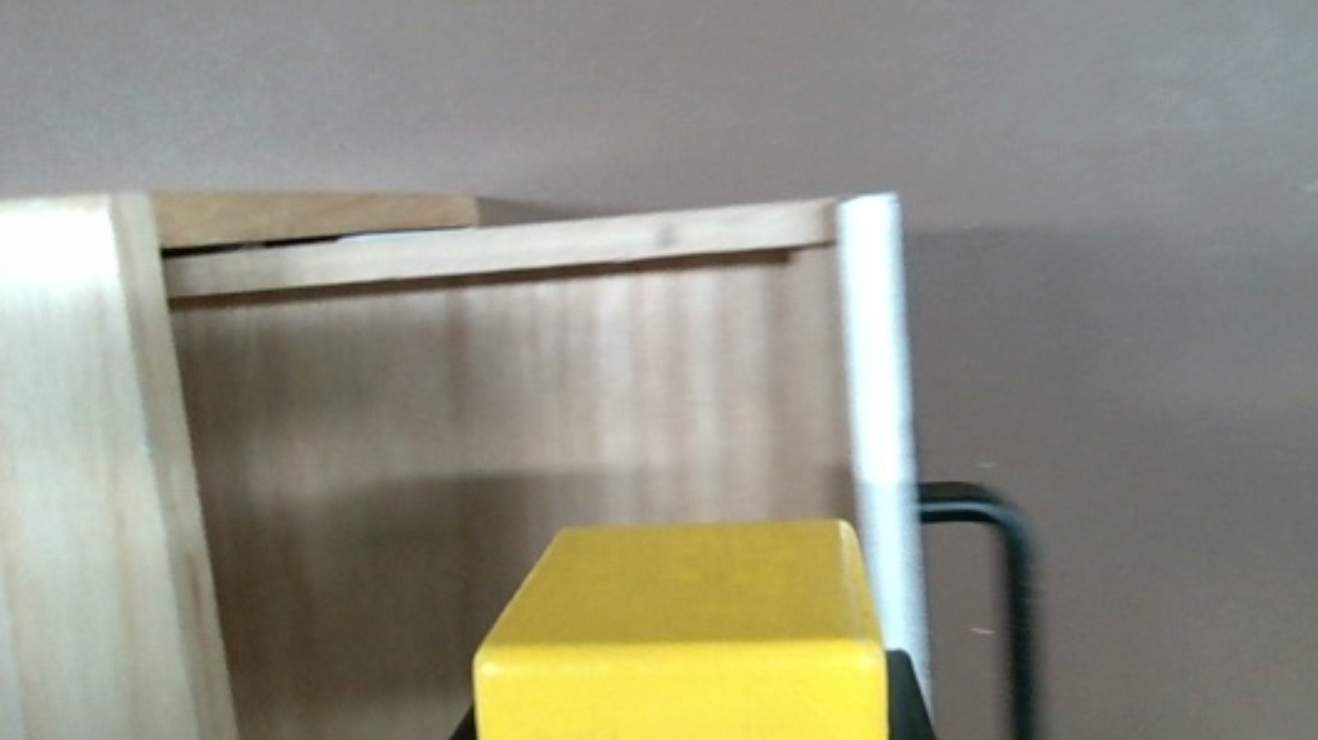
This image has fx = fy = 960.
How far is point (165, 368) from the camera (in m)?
0.18
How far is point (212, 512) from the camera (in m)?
0.25
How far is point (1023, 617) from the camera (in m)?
0.24
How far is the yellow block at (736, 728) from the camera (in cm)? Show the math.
Real span ~ 5.1 cm
Edge pixels: (475, 728), (889, 728)
Span in the image = 889 - 475 = 414 px
Distance from the camera = focal length * real span / span in the image = 960 * 5.1 / 414 = 11.8 cm
